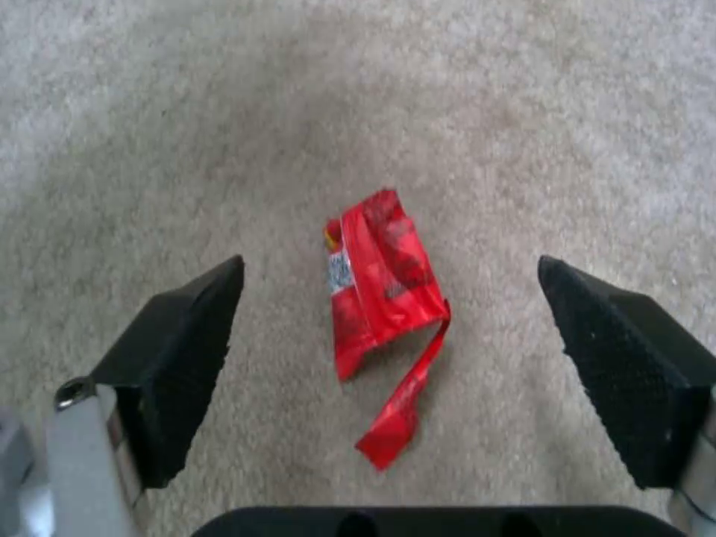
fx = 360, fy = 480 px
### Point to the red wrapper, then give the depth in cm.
(380, 291), 15.0 centimetres

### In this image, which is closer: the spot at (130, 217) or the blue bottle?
The camera can't see the blue bottle from here.

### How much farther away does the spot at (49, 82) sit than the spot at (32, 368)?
Around 6.7 centimetres deeper.

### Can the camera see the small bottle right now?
no

